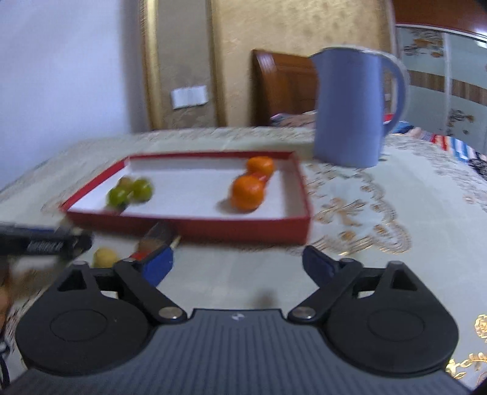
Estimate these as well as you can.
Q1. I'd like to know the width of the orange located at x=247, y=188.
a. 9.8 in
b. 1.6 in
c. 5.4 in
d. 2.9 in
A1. b

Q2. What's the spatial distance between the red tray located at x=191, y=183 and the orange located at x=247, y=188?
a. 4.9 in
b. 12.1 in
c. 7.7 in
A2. a

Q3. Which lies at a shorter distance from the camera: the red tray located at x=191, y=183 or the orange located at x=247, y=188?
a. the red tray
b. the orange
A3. b

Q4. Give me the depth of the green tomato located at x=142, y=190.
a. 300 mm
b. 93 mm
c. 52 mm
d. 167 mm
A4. a

